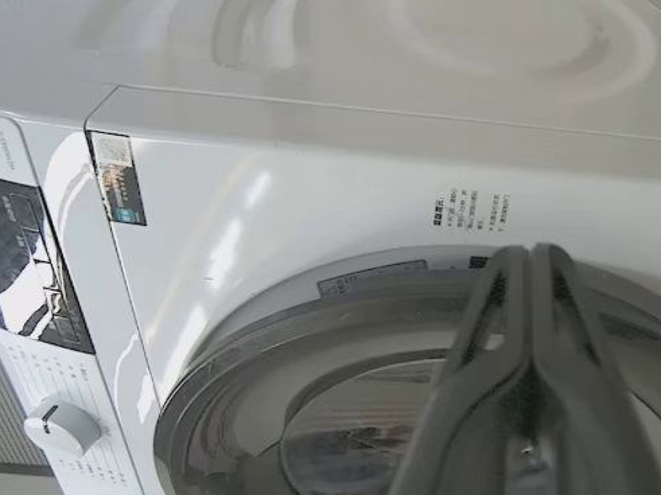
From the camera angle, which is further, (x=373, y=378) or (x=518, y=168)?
(x=373, y=378)

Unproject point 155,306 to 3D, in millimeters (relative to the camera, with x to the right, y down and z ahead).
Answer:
(-116, 38, 508)

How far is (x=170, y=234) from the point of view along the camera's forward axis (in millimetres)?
464

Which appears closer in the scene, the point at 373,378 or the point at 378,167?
the point at 378,167

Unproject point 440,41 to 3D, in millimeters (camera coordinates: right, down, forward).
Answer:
(82, -161, 504)

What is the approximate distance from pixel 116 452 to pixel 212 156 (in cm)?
32.1

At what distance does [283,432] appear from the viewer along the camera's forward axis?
570mm

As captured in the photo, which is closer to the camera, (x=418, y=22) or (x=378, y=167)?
(x=378, y=167)

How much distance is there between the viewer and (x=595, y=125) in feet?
1.339

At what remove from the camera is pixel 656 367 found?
0.414 meters

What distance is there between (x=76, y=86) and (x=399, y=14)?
24.4 centimetres

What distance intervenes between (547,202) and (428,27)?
0.208 meters

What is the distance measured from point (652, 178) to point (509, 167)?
0.088 meters

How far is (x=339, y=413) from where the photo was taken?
0.574 m

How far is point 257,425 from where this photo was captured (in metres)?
0.548

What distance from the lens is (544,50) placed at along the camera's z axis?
0.493 m

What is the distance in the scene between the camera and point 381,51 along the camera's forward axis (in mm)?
491

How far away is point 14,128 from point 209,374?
0.194 m

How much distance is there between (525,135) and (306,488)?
1.237ft

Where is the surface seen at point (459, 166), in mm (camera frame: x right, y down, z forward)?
(75, -48, 391)

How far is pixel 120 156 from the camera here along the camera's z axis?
0.431m
